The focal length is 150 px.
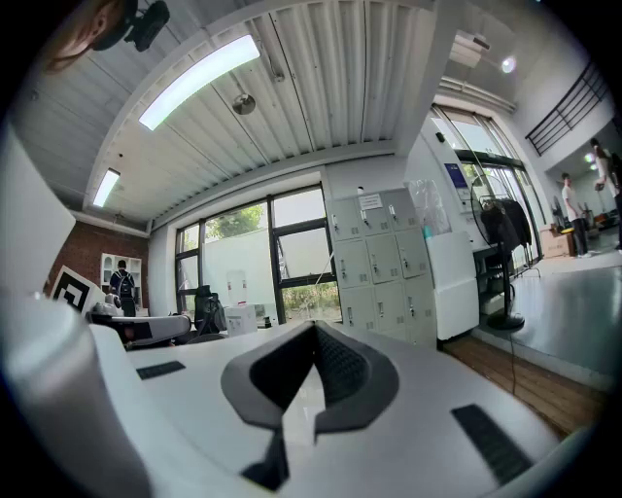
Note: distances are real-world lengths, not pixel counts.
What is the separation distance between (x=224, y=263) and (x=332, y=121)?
2843 millimetres

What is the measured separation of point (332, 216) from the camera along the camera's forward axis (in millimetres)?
1434

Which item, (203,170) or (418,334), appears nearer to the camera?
(418,334)

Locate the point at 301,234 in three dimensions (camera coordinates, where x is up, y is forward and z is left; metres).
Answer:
(0.241, 2.295, 0.208)

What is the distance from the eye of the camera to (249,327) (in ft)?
5.41

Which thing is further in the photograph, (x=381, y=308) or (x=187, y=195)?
(x=187, y=195)

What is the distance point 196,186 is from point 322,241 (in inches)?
97.54

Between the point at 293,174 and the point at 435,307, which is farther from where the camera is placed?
the point at 293,174

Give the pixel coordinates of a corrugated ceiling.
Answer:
(321, 88)

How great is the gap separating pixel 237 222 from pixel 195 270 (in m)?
1.45

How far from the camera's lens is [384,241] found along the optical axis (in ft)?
4.27

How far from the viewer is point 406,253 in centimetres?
124.3

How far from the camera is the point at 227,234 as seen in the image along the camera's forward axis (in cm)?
258.1

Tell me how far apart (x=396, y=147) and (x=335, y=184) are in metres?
1.11

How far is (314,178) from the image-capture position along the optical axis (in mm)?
2193

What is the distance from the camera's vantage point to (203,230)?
2.71 metres

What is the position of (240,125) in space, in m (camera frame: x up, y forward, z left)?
(1.484, 1.331, 0.888)

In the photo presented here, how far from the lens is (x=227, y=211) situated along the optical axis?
2613 millimetres
